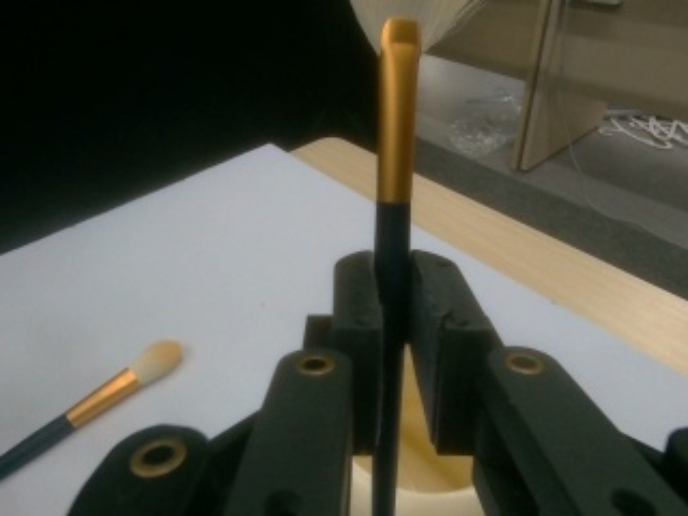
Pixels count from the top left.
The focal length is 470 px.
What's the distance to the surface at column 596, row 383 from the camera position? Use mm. About 305 millimetres.
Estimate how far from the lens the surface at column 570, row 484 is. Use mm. About 47 millimetres.
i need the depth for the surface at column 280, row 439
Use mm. About 53 millimetres.
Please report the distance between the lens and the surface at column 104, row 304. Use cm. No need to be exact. About 39 centimetres.
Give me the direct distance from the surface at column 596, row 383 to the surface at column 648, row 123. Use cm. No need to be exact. About 216 centimetres.
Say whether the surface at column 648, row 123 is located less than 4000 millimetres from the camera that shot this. Yes.
